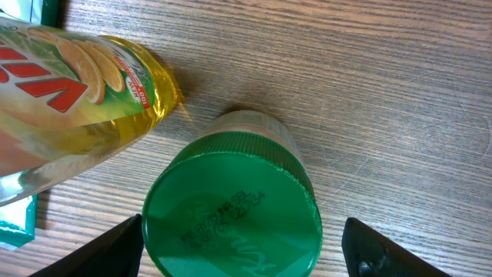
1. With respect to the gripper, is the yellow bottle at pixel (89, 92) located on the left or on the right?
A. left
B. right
A
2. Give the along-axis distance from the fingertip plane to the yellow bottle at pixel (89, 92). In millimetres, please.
14 millimetres
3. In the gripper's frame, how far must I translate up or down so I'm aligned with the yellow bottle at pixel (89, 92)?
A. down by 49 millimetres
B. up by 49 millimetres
B
